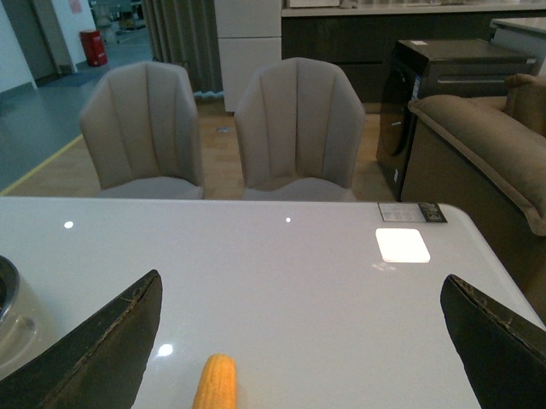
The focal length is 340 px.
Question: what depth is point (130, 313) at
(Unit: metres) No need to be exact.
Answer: 0.08

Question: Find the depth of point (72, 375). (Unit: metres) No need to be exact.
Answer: 0.06

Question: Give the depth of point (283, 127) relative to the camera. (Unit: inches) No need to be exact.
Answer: 47

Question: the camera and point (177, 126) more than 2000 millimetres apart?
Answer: no

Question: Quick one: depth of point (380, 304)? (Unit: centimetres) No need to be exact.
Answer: 54

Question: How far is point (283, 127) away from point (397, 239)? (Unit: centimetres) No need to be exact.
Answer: 66

